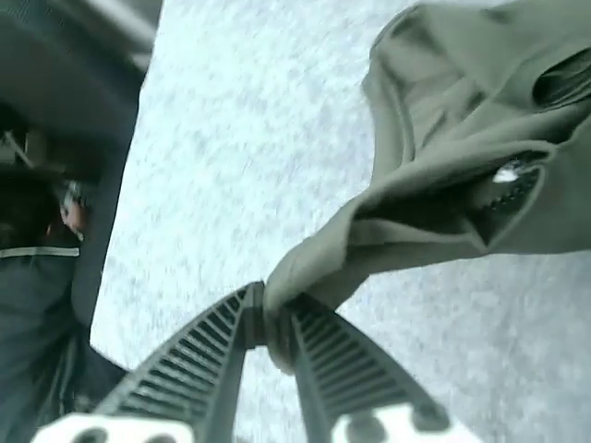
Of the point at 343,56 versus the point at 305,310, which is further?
the point at 343,56

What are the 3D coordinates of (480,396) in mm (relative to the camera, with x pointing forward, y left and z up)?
(245, -109, -102)

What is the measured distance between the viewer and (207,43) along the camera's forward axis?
396 mm

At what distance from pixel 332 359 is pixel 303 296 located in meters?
0.031

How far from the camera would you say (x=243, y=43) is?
1.223ft

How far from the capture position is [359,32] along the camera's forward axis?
0.313 meters

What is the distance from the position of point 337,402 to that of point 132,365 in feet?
1.215

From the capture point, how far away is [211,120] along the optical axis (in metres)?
0.381

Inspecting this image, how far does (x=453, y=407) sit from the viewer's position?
0.252 metres

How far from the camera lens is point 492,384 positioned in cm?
24.3

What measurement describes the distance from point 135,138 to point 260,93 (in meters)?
0.160

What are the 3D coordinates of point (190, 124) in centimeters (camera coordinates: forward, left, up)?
(39.6, 9.8, 9.3)

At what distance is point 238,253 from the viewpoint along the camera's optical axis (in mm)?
349

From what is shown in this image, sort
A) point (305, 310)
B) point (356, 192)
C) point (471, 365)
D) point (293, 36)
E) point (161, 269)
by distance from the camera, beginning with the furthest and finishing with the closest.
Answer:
1. point (161, 269)
2. point (293, 36)
3. point (356, 192)
4. point (471, 365)
5. point (305, 310)

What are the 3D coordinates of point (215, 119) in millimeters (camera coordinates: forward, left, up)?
(380, 71, 94)

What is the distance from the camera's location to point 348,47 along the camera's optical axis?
12.49 inches

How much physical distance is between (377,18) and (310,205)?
145 millimetres

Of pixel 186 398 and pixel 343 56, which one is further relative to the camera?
pixel 343 56

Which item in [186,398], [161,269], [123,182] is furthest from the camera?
[123,182]

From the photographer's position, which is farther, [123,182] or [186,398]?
[123,182]

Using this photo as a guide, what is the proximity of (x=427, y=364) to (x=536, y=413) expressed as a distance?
2.44 inches

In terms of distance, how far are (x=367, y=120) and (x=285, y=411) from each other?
222 millimetres

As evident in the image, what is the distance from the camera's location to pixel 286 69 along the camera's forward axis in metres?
0.344
